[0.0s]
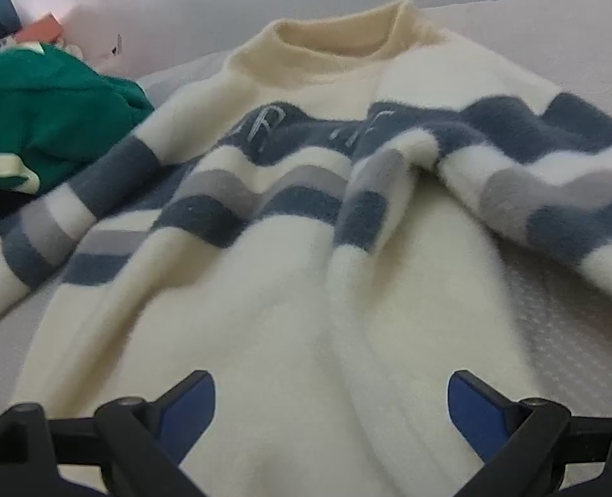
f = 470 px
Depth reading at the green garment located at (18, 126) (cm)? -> 47.8 cm
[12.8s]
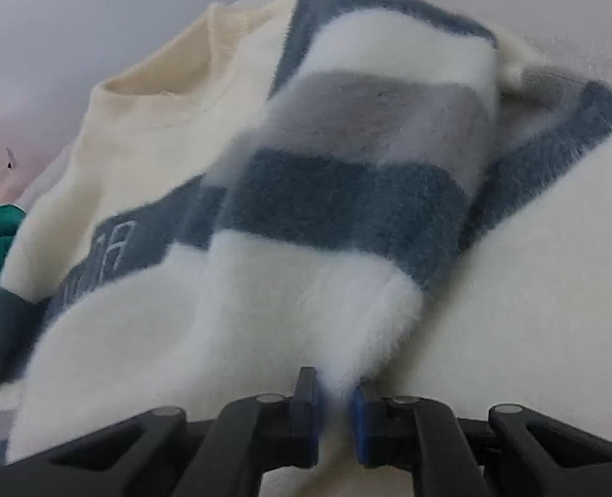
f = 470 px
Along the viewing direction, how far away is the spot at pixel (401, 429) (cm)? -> 9.2 cm
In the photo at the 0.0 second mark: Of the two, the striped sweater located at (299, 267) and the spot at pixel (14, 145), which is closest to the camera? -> the striped sweater located at (299, 267)
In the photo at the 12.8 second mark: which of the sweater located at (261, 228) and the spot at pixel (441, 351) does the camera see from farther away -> the sweater located at (261, 228)
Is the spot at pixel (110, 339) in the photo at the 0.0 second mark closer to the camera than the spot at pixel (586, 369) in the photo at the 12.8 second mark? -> nope
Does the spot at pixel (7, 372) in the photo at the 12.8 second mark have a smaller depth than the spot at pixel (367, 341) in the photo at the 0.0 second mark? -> nope
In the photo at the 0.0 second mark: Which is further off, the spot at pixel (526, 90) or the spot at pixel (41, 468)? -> the spot at pixel (526, 90)
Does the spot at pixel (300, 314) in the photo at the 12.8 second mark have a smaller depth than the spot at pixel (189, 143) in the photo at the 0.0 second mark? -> yep
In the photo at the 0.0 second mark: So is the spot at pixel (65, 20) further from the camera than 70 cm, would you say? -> yep
